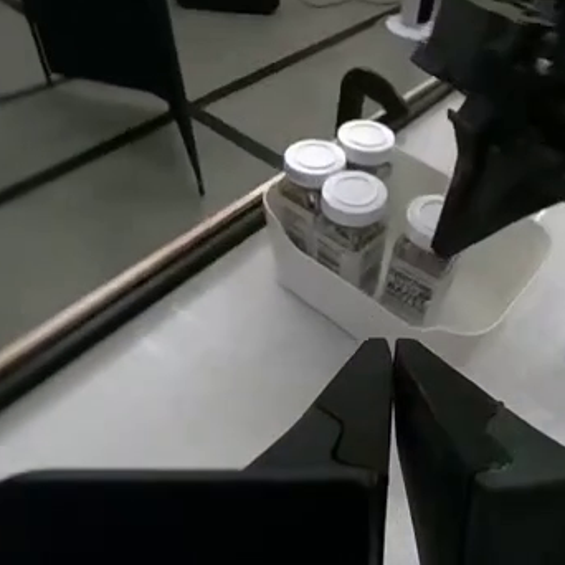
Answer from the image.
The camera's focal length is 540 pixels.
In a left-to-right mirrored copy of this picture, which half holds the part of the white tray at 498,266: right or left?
left

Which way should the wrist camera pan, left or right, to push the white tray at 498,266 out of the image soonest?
left

